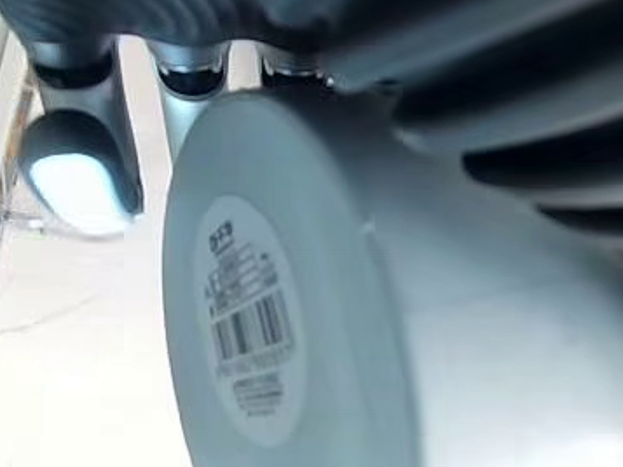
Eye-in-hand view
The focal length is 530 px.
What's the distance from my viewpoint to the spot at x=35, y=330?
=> 132.5 centimetres
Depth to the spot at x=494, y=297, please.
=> 6.7 centimetres
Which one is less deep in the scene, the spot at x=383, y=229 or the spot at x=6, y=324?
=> The spot at x=383, y=229
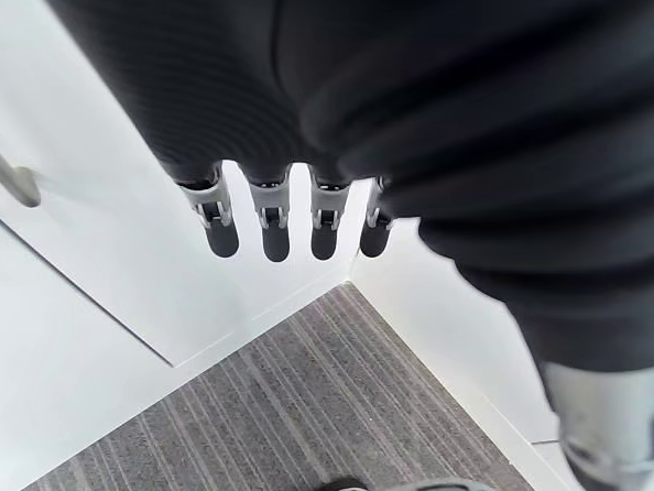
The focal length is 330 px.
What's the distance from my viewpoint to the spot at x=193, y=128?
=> 7.5 centimetres
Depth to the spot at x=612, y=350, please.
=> 7.4 centimetres
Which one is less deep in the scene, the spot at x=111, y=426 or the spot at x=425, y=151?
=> The spot at x=425, y=151
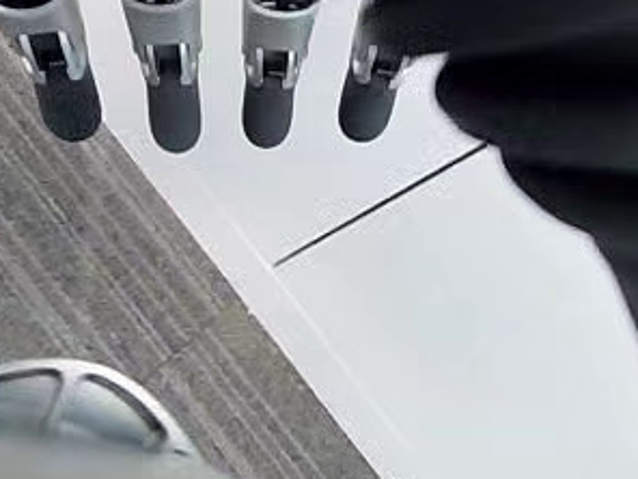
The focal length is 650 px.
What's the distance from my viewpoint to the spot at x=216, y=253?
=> 66.7 centimetres
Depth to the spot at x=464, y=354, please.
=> 46.5 centimetres
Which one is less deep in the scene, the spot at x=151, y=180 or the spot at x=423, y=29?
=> The spot at x=423, y=29
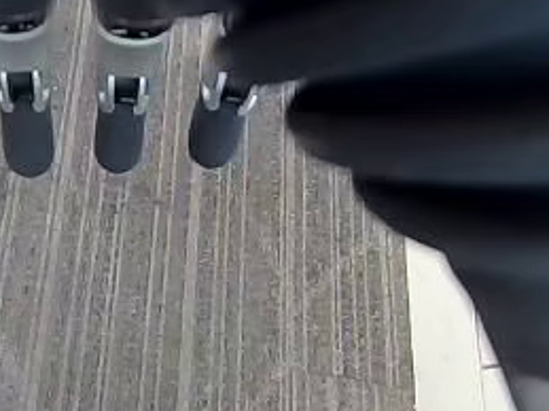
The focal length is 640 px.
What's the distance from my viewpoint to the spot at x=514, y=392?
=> 9.9 centimetres
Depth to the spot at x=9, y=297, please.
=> 54.5 centimetres
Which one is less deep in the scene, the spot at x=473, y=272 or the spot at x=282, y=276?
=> The spot at x=473, y=272
